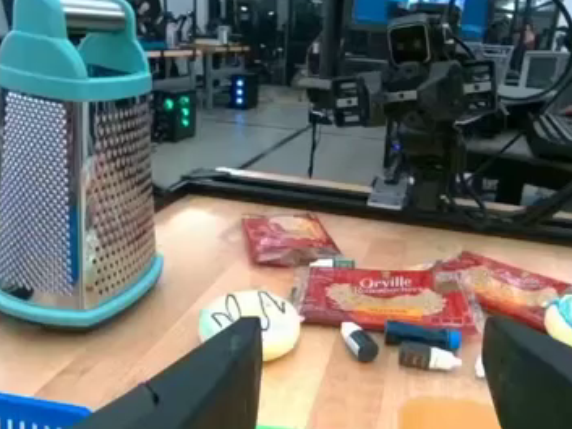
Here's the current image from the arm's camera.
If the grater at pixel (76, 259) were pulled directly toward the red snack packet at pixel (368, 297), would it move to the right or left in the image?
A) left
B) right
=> B
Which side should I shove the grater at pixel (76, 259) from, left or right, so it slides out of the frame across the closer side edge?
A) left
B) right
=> B
